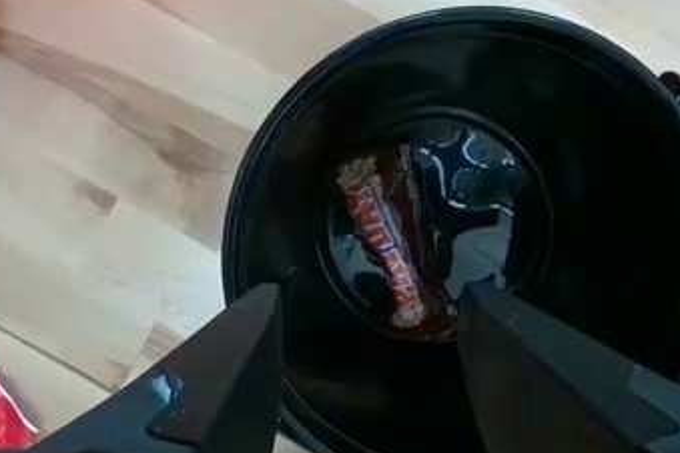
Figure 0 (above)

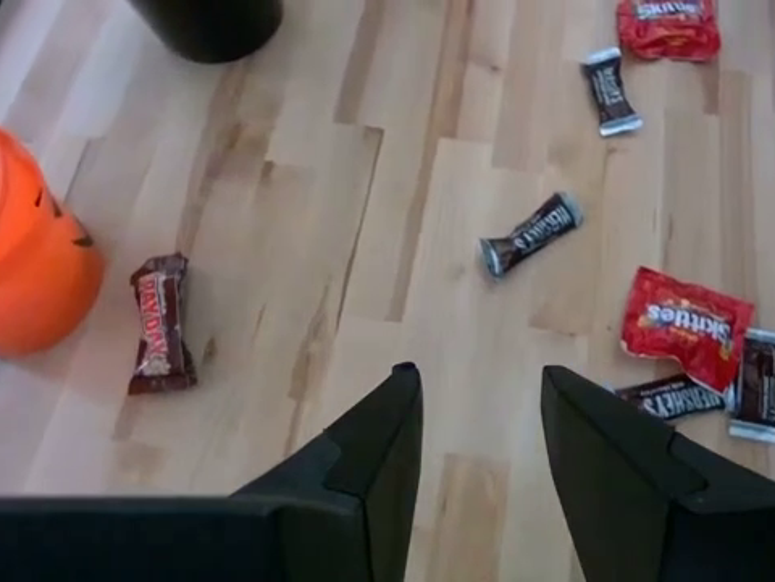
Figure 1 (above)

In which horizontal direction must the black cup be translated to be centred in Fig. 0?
Left.

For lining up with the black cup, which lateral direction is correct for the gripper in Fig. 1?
Left.

